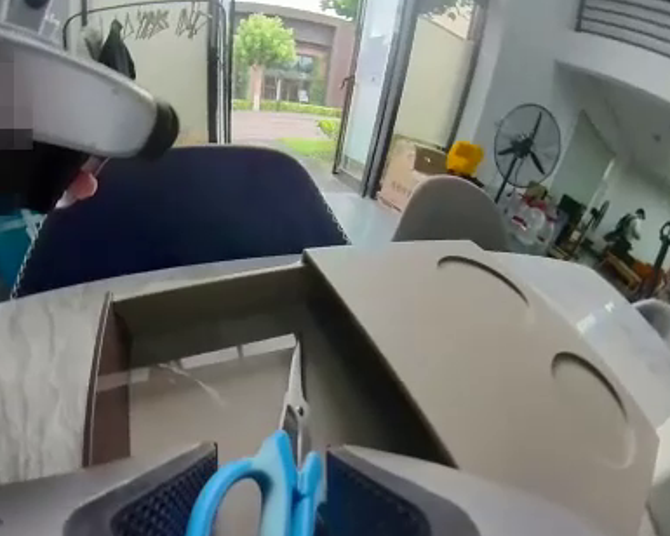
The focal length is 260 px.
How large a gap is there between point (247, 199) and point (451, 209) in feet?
1.32

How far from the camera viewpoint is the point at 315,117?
2734mm

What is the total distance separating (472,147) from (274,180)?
3017mm

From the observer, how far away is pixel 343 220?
2.30m

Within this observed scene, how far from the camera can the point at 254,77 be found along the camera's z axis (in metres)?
2.09

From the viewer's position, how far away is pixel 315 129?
2.82 m

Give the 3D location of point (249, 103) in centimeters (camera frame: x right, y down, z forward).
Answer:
(-70.6, -153.8, 219.0)

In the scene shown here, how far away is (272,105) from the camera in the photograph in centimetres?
235.6

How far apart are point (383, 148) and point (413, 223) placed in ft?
7.90

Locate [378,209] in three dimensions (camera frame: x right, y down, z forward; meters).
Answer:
(0.427, -0.569, 2.624)

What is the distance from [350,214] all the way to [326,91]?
1.42 meters

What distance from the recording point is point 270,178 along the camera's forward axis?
27.6 cm

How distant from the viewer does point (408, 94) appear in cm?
247.4

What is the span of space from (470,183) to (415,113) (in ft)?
8.48

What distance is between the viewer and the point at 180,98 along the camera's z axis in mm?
1631

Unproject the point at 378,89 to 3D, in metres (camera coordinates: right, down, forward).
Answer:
(0.469, -1.720, 2.410)

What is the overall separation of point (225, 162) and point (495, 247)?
558 millimetres

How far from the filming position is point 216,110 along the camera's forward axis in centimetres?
179.7
